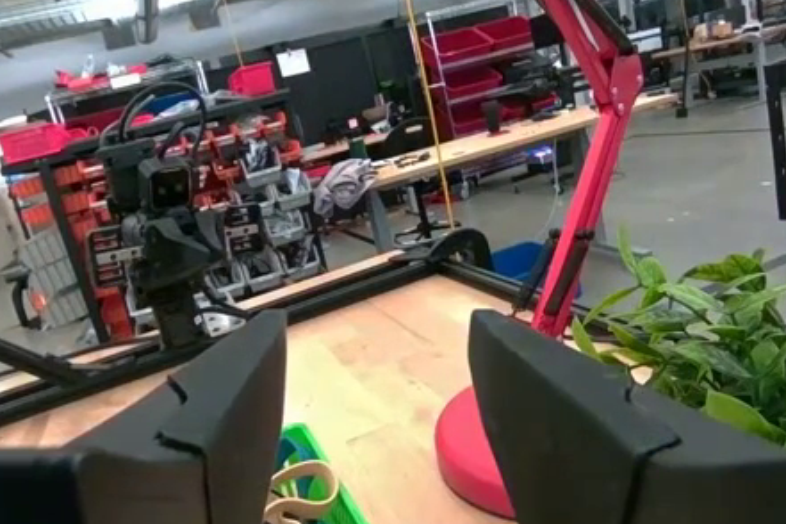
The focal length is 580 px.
> alignment move for the green plant at (777, 380)? Answer in mm. Answer in a sentence.
Adjust 159 mm right and 70 mm down.
> How far forward, along the gripper's axis, is the green plant at (777, 380) from the tips of the jaws? Answer in mm. Tell me briefly.
Around 83 mm forward.
